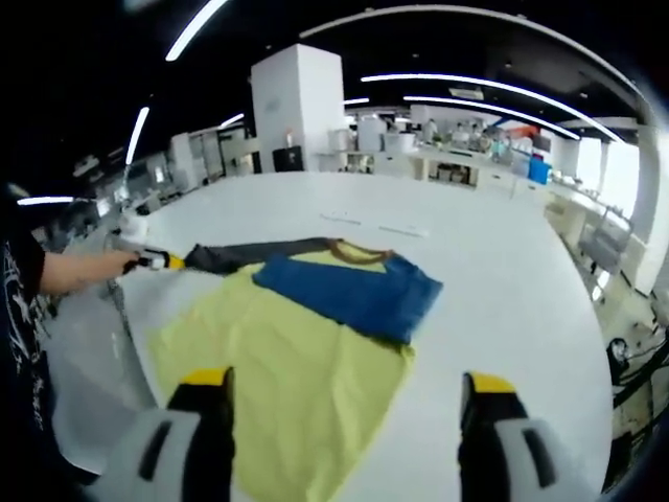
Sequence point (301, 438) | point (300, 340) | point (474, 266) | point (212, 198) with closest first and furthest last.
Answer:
point (301, 438)
point (300, 340)
point (474, 266)
point (212, 198)

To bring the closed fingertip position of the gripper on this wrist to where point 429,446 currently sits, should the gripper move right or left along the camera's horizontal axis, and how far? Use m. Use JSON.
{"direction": "right", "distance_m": 0.072}

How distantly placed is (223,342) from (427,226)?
1.700ft

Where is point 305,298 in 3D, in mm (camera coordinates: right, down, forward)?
(-60, 47, 338)

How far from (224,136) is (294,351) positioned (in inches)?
238.02

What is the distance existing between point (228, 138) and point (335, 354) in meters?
6.033

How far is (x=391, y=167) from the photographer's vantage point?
2.126 metres

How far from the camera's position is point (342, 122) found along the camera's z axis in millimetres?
2587

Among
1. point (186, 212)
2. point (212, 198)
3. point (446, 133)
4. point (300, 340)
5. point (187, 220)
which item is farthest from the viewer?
point (446, 133)

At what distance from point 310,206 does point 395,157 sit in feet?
5.817

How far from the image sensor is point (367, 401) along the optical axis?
200 mm

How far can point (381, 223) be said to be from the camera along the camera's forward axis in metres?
0.561

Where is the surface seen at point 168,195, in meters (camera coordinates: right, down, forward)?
(-4.187, -1.755, 3.785)

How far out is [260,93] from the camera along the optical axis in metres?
1.991

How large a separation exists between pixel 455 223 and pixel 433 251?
0.621 ft

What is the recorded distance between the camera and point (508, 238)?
471 mm

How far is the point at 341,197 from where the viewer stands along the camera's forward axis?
778mm

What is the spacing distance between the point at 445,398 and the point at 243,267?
417 millimetres

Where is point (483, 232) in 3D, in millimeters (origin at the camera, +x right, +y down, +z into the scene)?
(377, -97, 504)

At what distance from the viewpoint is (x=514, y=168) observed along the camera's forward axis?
176.7 centimetres

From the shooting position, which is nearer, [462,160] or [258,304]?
[258,304]

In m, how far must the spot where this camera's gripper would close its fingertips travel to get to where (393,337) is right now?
0.143

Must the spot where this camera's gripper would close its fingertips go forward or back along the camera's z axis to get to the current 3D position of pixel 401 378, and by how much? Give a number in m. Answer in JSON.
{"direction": "forward", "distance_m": 0.092}

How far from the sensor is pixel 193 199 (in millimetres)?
1155

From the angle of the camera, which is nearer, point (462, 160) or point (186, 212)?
point (186, 212)

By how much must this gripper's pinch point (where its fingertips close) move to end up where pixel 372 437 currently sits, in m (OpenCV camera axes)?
(0.016, 0.109, 0.038)
